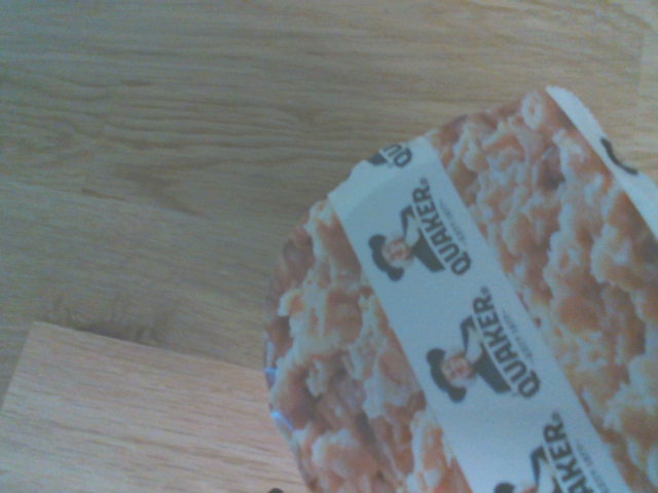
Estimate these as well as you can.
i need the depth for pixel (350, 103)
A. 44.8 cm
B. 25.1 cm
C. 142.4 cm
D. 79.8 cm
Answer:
B. 25.1 cm
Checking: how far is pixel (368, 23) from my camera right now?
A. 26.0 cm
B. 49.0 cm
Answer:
A. 26.0 cm
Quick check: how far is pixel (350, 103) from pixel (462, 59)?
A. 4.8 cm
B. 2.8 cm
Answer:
A. 4.8 cm
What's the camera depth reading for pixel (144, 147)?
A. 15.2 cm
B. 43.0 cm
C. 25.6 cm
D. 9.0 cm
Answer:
C. 25.6 cm
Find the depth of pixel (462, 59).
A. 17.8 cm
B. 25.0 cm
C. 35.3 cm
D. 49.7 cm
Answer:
B. 25.0 cm
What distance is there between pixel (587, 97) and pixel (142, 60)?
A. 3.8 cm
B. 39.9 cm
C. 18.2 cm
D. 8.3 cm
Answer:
C. 18.2 cm
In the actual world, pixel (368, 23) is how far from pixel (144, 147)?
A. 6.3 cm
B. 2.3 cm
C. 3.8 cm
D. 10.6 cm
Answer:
D. 10.6 cm
